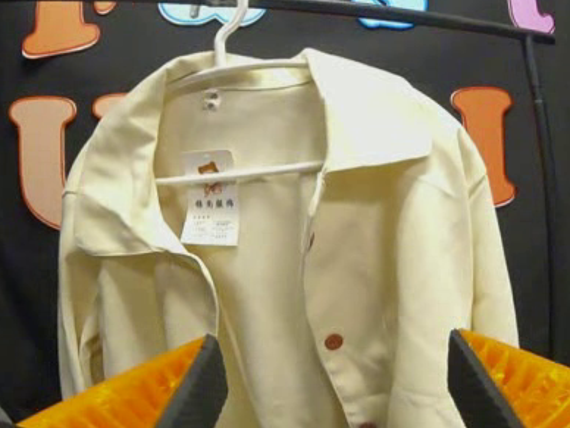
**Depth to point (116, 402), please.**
around 0.119 m

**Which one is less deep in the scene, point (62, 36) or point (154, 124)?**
point (154, 124)

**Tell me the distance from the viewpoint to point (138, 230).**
around 0.401 m

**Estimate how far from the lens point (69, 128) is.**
around 0.929 m

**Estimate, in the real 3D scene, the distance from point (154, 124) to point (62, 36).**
around 0.702 m

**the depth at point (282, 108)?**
around 0.407 m

